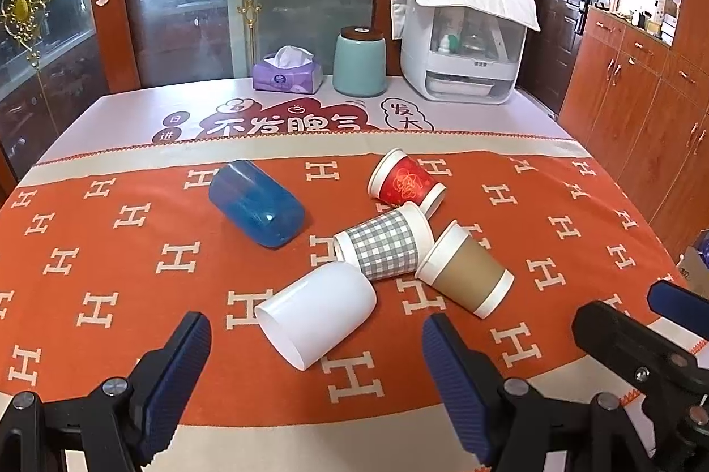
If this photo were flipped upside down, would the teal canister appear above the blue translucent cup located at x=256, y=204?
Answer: no
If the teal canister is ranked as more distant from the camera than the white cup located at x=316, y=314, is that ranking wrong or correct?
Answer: correct
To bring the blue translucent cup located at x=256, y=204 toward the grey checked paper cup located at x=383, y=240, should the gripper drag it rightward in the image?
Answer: yes
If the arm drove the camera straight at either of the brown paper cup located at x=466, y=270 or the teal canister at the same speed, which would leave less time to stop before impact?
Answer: the brown paper cup
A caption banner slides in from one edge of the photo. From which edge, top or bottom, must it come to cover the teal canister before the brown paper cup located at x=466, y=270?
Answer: top
